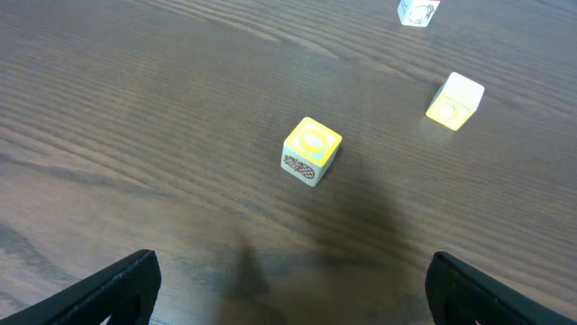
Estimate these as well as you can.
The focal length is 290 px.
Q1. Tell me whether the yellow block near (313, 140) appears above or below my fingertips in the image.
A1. The yellow block near (313, 140) appears above the fingertips in the image.

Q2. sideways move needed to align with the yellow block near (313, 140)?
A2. Measured sideways from the fingers, the position of the yellow block near (313, 140) is 1.5 centimetres right.

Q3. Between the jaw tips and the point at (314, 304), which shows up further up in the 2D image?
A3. In the 2D image, the jaw tips appear further up.

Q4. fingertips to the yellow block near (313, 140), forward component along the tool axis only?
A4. The axial distance from the jaws to the yellow block near (313, 140) is 10.9 centimetres.

